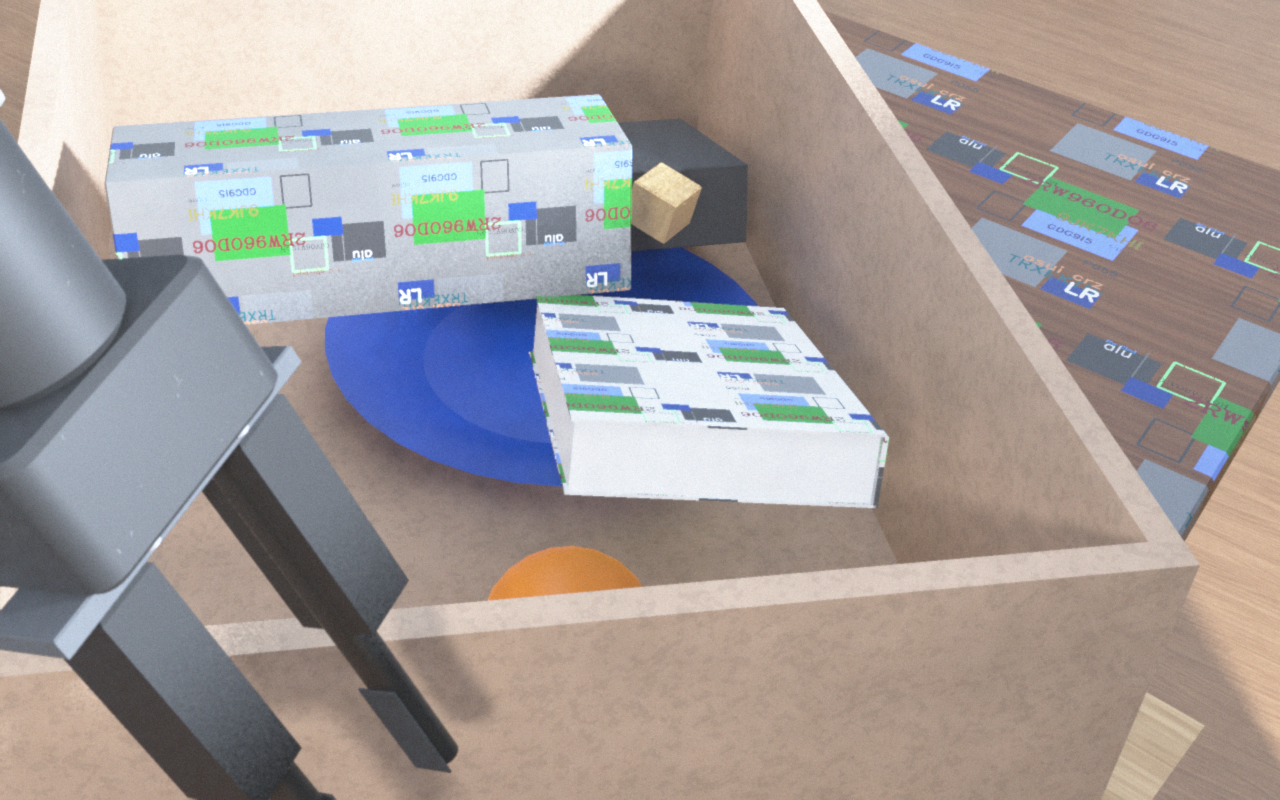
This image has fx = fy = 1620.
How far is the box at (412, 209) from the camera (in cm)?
69.0
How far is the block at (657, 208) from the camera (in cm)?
85.8
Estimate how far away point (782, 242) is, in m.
0.921
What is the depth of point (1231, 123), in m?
2.785
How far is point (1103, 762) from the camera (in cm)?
60.7
